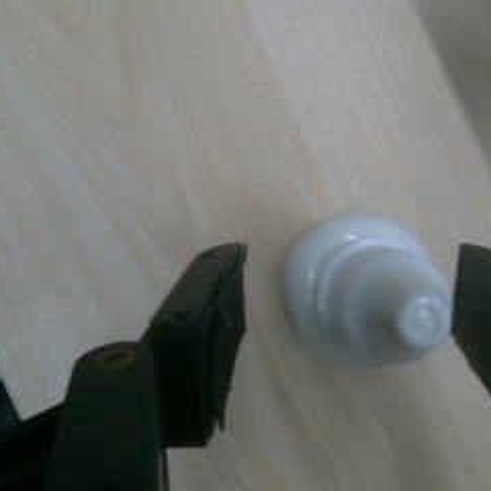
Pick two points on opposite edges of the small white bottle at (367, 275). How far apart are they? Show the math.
True span ≈ 4.4 cm
Endpoints: (367, 213), (367, 365)
Apparent span = 365 - 213 = 152 px
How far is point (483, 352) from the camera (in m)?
0.087
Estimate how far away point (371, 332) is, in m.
0.114
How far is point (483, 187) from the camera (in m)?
0.138
